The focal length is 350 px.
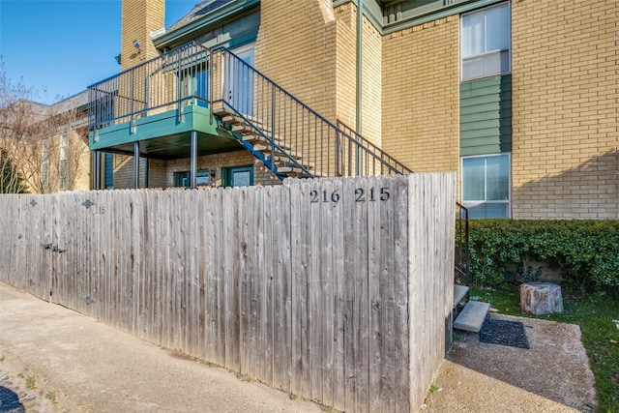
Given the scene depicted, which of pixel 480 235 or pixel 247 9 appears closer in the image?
pixel 480 235

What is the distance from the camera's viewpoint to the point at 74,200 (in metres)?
5.91

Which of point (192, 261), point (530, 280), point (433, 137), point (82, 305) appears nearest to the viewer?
point (192, 261)

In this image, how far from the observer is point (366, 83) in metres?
8.45

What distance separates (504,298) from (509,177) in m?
2.76

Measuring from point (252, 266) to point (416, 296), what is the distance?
1.62 metres

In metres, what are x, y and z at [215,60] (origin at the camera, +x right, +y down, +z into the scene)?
(-2.60, -4.03, 9.76)

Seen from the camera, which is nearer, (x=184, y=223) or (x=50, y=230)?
(x=184, y=223)

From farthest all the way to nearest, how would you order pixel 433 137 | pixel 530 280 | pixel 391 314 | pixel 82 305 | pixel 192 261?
pixel 433 137
pixel 530 280
pixel 82 305
pixel 192 261
pixel 391 314

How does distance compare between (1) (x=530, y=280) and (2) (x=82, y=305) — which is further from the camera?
(1) (x=530, y=280)

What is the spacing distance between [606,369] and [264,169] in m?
6.99

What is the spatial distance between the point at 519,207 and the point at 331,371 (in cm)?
620

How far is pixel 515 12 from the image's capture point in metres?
7.53

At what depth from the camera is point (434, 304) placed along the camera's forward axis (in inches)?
137

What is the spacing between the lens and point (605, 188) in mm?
6586

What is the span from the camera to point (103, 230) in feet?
17.4

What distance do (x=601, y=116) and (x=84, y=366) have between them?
9.08 m

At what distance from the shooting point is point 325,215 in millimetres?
3152

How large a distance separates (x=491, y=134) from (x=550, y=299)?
3835 millimetres

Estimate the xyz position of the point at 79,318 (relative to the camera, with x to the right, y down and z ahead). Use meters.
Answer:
(-3.55, 1.73, 5.46)

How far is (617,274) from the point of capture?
560 centimetres

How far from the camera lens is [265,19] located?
8.80 m

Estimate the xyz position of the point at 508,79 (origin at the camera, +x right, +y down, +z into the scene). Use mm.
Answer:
(4317, -2752, 7680)
